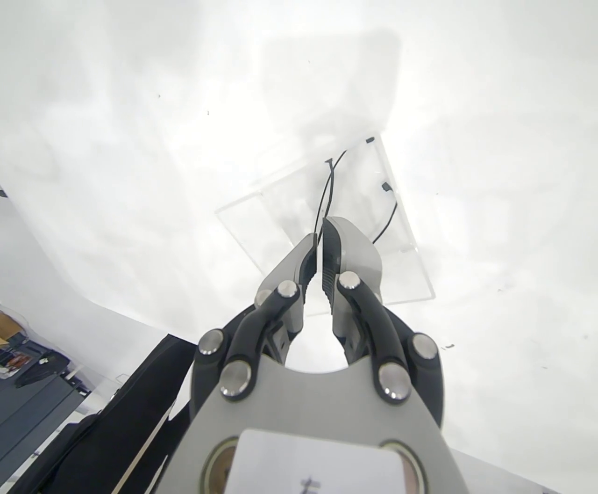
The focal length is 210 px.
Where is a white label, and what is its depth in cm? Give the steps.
Pixel: (271, 462)
Endpoints: (233, 461), (401, 461)
Apparent size = 401 - 233 = 168 px
True size ≈ 3.8 cm
Distance from the camera = focal length × true size / apparent size = 210 × 3.8 / 168 = 4.8 cm
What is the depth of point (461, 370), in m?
0.20
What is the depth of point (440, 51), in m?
0.09
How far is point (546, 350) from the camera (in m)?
0.17
